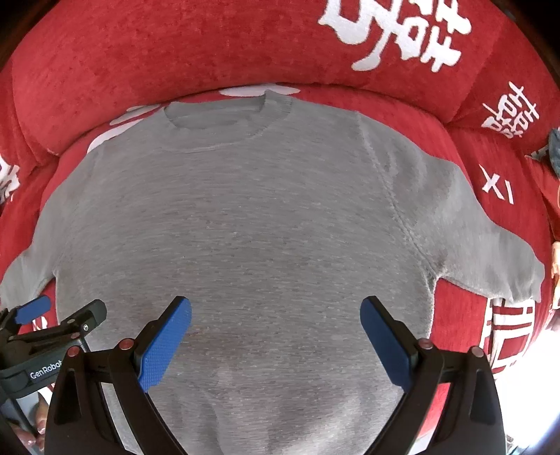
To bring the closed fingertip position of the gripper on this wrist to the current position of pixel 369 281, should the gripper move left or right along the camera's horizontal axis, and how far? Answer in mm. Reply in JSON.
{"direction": "right", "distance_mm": 84}

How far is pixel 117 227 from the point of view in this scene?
0.622ft

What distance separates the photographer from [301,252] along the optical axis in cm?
18.2

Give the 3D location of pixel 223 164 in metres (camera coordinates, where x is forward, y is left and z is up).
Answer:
(0.202, 0.049, 0.073)

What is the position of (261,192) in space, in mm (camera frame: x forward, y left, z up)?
(194, 10, 42)

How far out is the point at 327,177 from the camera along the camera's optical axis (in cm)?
19.8

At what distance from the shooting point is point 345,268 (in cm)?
17.8

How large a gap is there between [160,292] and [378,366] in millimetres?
212

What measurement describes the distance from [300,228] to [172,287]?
0.13 meters

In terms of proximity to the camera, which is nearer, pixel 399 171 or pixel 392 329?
pixel 392 329

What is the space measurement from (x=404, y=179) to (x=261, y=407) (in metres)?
0.27

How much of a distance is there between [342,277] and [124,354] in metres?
0.17

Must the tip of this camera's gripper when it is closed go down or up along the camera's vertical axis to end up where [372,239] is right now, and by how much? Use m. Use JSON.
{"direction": "up", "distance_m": 0.035}

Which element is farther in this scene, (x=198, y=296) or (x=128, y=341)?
(x=198, y=296)

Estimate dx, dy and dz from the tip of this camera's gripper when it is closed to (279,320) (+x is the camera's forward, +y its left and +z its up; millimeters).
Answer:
(40, -5, -31)

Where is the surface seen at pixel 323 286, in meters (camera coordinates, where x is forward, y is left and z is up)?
(0.176, -0.043, -0.040)

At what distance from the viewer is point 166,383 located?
0.503ft

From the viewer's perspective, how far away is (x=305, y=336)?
16.5 centimetres

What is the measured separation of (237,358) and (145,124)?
296mm

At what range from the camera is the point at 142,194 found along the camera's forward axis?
0.646 feet

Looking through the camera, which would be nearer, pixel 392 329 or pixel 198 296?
pixel 392 329

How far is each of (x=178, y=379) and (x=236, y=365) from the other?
0.06 m

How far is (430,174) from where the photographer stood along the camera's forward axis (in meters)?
0.20

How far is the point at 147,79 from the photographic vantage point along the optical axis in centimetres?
17.2

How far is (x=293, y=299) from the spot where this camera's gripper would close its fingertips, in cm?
4.9
